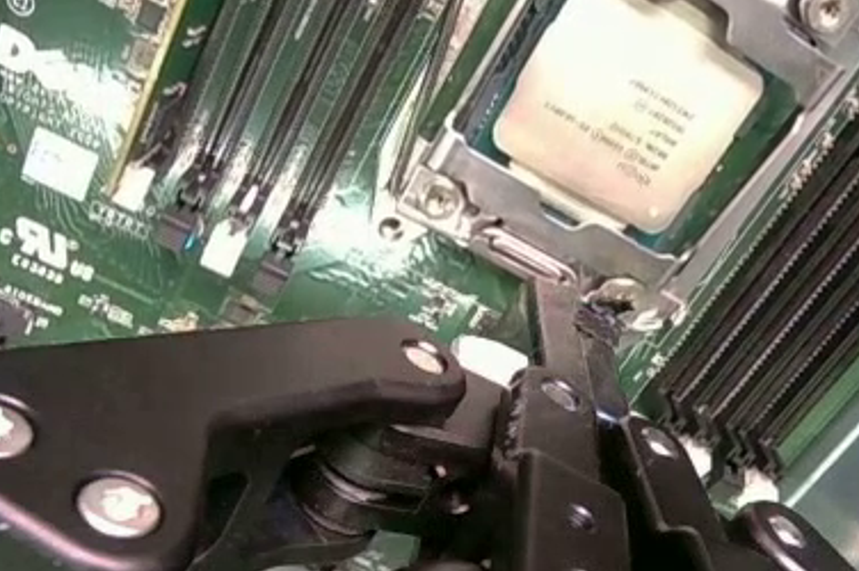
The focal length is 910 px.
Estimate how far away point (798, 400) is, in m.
0.22
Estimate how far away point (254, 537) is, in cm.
10.6
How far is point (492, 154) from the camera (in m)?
0.18
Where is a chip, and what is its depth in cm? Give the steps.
Location: (624, 108)
Edge pixels: (561, 206), (691, 5)
Apparent size = sqrt((691 - 561)^2 + (206 - 5)^2) = 239 px
Actual size ≈ 4.5 cm
Depth = focal length * actual size / apparent size = 910 * 4.5 / 239 = 17.1 cm
